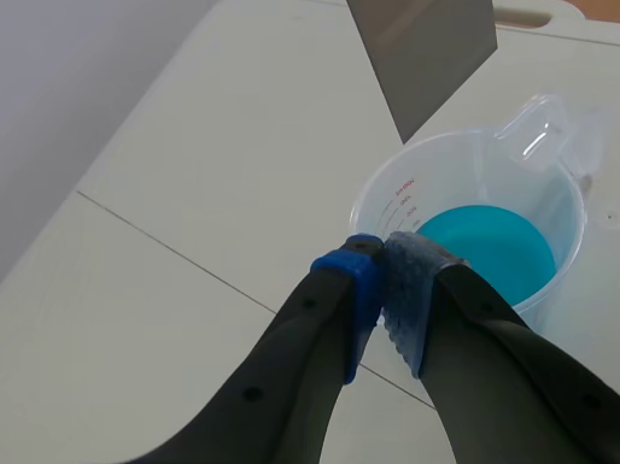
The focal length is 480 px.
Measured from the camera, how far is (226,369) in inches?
11.91

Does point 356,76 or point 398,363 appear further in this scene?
point 356,76

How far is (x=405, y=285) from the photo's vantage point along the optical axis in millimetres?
115

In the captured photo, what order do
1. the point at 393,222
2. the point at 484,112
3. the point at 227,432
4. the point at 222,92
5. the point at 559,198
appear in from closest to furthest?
1. the point at 227,432
2. the point at 559,198
3. the point at 393,222
4. the point at 484,112
5. the point at 222,92

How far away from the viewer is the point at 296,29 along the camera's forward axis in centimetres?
42.4

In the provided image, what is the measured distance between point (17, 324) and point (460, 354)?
1.353ft

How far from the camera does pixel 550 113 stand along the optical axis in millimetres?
209

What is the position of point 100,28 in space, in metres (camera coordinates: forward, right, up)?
(0.552, -0.236, 0.231)

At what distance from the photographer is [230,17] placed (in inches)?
18.55

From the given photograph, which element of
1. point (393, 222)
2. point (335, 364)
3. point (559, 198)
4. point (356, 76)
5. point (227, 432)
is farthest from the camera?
point (356, 76)

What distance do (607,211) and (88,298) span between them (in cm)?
36.5

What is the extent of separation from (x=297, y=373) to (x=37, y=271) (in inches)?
16.31

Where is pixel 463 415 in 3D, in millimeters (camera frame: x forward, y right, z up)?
(91, 30, -36)

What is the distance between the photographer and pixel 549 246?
0.735 feet

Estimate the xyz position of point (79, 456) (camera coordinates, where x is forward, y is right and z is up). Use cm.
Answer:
(32.0, -15.3, -14.9)

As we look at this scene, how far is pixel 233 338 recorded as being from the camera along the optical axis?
0.310m

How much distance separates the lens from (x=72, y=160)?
0.578 m

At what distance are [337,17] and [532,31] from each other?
165mm

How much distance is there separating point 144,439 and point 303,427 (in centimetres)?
27.1

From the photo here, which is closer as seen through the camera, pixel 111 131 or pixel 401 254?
pixel 401 254

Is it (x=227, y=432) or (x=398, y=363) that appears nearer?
(x=227, y=432)

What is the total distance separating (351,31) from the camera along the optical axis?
0.395m

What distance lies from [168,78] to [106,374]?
279 millimetres
